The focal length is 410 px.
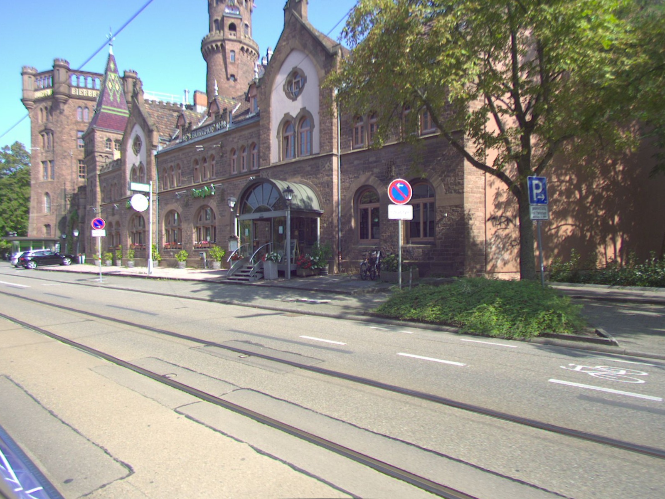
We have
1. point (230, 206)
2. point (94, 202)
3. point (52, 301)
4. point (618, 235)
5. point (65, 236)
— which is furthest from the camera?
point (65, 236)

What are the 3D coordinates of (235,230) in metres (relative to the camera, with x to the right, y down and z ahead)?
(-4.58, -0.84, 19.53)

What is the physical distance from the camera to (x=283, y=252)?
20475mm

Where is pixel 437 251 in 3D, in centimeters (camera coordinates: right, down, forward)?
(392, 9, 1552)

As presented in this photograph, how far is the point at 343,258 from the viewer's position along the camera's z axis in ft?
60.5

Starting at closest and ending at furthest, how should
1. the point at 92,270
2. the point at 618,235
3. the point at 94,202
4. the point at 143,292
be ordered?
the point at 143,292 < the point at 618,235 < the point at 92,270 < the point at 94,202

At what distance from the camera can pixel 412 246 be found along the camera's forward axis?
16.2 meters

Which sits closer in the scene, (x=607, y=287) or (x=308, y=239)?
(x=607, y=287)

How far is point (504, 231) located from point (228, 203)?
50.0 feet

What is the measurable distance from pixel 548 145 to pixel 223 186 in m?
18.4

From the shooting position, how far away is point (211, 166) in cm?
2561

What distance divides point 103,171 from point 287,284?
28235 millimetres

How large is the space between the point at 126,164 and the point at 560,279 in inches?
1205

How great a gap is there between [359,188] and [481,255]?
19.1ft

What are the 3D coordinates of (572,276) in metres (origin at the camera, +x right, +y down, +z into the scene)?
(8.43, 0.92, 14.62)

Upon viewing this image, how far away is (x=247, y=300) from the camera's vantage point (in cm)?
1327

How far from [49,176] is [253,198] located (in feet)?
143

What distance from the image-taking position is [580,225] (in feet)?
56.1

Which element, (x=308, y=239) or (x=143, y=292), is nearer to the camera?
(x=143, y=292)

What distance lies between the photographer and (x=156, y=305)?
12484 millimetres

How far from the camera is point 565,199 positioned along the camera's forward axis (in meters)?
16.7

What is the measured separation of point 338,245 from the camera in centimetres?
1845

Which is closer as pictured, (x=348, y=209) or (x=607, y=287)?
(x=607, y=287)
